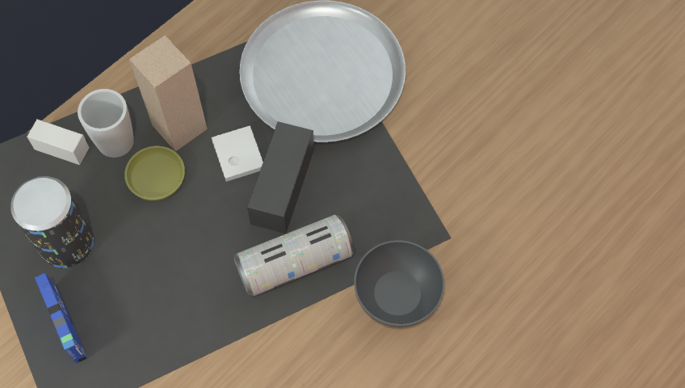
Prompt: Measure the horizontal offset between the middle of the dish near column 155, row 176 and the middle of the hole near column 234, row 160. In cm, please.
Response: 9.8

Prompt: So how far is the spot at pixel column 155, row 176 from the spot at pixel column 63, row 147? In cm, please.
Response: 11.6

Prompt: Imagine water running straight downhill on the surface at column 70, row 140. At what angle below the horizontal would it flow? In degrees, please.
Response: 0

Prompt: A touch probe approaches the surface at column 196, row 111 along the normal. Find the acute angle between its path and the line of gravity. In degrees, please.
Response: 90

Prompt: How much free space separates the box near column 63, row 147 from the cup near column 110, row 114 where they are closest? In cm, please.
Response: 0.7

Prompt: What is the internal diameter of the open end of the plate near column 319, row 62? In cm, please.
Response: 21.2

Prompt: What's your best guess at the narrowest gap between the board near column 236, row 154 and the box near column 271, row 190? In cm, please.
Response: 0.6

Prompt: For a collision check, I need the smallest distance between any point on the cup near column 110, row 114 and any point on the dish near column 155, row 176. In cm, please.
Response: 1.4

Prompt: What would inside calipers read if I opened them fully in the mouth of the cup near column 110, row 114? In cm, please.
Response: 5.1

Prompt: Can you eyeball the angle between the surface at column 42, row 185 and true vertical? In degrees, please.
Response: 90

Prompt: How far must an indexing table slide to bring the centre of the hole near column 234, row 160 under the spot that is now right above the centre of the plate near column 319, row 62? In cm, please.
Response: 17.0

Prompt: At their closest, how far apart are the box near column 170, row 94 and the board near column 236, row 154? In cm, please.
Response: 1.7

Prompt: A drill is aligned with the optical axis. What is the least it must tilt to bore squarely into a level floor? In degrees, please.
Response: 25

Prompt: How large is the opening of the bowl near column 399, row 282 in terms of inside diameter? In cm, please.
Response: 10.0

